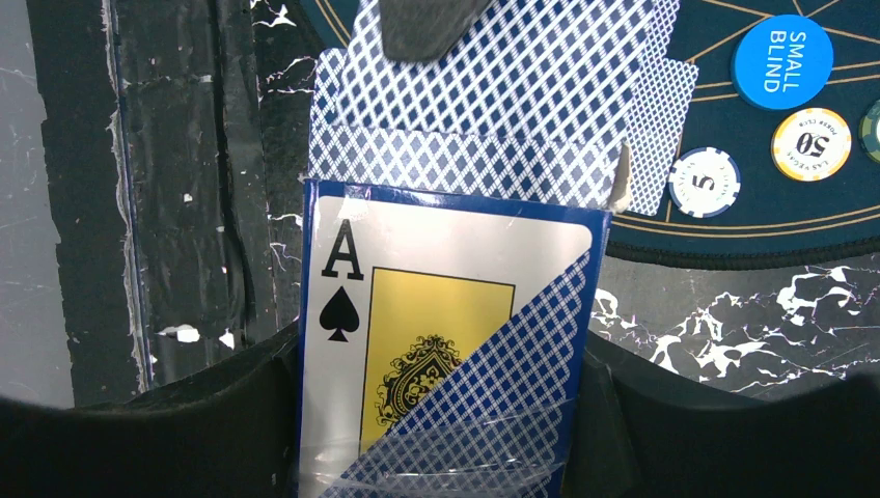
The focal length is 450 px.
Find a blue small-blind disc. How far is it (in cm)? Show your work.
Position in the image: (784, 57)
Endpoints: (733, 62), (832, 62)
Apparent span = 832 - 733 = 99 px
Physical span ≈ 5.1 cm
Depth = focal length × physical span / apparent span = 450 × 5.1 / 99 = 23.2 cm
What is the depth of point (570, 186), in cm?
9.1
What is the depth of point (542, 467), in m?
0.096
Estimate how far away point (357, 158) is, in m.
0.096
